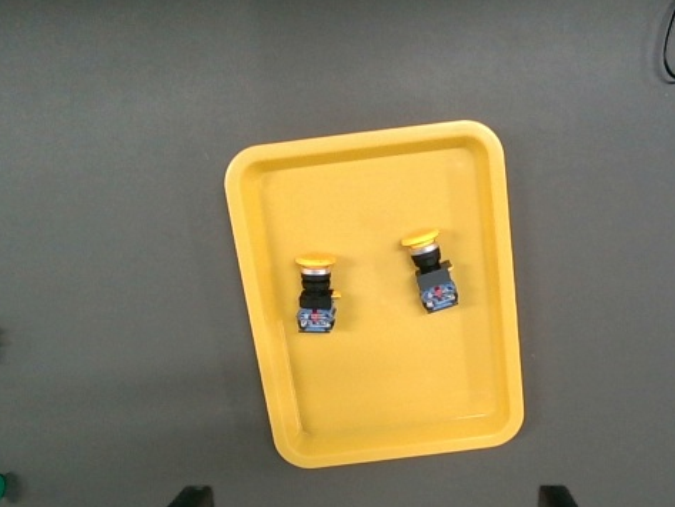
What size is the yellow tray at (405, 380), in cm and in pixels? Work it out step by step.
True span ≈ 33.6 cm
Opposite edges: (359, 133), (398, 456)
Span in the image = sqrt((398 - 359)^2 + (456 - 133)^2) = 325 px
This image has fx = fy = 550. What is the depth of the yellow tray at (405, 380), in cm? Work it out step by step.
Depth = focal length * true span / span in the image = 550 * 33.6 / 325 = 56.9 cm
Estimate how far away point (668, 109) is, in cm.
54.1
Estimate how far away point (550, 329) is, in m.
0.592
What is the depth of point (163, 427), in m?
0.612
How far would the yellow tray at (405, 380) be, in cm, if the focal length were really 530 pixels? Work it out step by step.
Depth = focal length * true span / span in the image = 530 * 33.6 / 325 = 54.8 cm
